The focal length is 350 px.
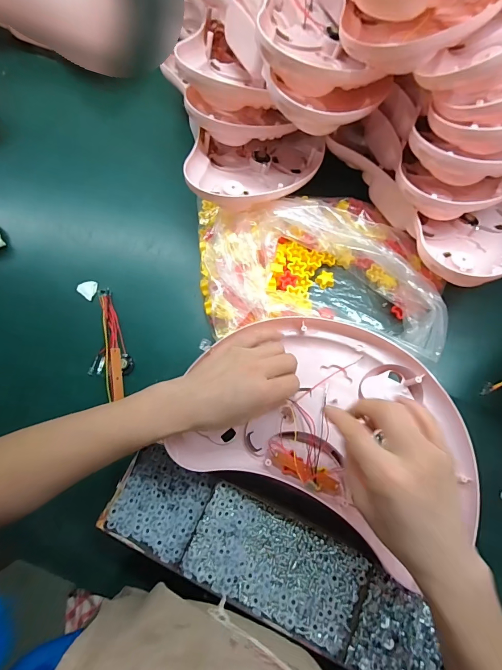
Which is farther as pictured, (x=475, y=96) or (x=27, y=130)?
(x=27, y=130)

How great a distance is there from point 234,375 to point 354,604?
266 millimetres

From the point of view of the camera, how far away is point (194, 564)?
0.37m

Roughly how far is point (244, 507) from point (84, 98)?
757 millimetres

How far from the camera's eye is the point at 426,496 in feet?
0.88

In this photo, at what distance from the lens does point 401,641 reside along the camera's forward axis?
0.35 m

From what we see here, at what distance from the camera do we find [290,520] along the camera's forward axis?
384 mm

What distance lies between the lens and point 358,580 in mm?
364

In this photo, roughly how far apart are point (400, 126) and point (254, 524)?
1.706 feet

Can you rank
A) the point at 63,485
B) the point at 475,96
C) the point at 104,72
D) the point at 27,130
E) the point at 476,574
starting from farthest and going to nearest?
1. the point at 104,72
2. the point at 27,130
3. the point at 475,96
4. the point at 63,485
5. the point at 476,574

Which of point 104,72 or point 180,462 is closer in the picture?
point 180,462

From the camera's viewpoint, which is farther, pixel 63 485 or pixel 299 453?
pixel 299 453

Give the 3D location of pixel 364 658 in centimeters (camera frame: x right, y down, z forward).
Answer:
(11.1, 31.7, 34.5)

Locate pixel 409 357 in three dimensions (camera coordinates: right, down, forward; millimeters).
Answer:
(184, 25, 405)

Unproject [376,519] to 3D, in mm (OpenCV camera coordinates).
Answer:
(103, 151, 288)

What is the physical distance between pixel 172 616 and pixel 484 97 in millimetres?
573

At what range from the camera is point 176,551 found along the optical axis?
1.232 ft

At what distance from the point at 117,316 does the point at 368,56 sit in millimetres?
419

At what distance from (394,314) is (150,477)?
1.259 ft

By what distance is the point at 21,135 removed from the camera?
22.64 inches

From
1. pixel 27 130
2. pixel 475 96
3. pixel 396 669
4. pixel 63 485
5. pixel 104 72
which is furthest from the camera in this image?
pixel 104 72

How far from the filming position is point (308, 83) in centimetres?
35.3

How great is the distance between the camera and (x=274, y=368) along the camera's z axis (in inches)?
13.96
